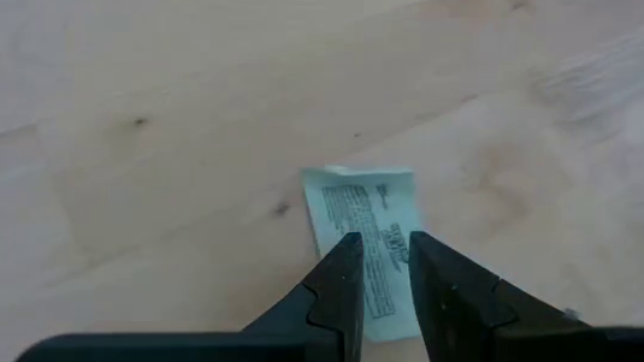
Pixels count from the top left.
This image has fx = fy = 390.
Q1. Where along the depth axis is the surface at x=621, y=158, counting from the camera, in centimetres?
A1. Roughly 15.1 centimetres.

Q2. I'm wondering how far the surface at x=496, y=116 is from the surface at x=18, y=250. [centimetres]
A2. Roughly 15.9 centimetres.

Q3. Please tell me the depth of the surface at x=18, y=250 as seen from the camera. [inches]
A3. Roughly 4.2 inches.

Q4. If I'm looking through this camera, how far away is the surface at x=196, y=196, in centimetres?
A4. Roughly 11.9 centimetres.

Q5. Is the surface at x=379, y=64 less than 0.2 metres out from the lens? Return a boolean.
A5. True

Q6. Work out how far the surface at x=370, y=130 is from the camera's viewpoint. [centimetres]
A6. Roughly 13.6 centimetres.

